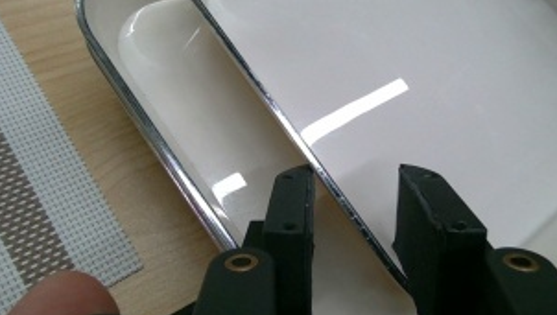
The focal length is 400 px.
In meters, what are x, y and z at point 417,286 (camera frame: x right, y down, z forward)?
(0.030, 0.028, 0.081)

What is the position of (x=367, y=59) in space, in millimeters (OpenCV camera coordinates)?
(36, -39, 160)

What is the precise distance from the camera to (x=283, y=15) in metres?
0.159

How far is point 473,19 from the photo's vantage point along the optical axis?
0.591 ft

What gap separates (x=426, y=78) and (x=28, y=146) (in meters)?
0.142

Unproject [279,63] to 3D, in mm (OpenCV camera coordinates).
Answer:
(1, -33, 146)

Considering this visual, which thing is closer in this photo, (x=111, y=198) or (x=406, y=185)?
(x=406, y=185)

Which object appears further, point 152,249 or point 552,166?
point 552,166

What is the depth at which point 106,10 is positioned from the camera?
0.121 meters

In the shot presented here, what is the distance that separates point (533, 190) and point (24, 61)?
0.188 meters

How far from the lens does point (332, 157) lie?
0.429 ft

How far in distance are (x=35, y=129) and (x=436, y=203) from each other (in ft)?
0.382

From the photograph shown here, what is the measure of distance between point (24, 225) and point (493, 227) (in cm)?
14.7

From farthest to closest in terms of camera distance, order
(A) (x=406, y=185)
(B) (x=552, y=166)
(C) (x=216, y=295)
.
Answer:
1. (B) (x=552, y=166)
2. (A) (x=406, y=185)
3. (C) (x=216, y=295)

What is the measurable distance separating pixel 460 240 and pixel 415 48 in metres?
0.118

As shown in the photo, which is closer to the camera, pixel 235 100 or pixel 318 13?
pixel 235 100

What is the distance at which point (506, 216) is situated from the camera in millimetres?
140

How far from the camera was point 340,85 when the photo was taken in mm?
149

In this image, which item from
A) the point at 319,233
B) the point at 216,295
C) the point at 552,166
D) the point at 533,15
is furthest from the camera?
the point at 533,15

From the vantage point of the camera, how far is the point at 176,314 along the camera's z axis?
67 mm

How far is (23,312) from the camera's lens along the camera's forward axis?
66 millimetres

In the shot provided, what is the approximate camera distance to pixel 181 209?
0.125 m

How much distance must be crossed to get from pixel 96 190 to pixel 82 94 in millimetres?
34
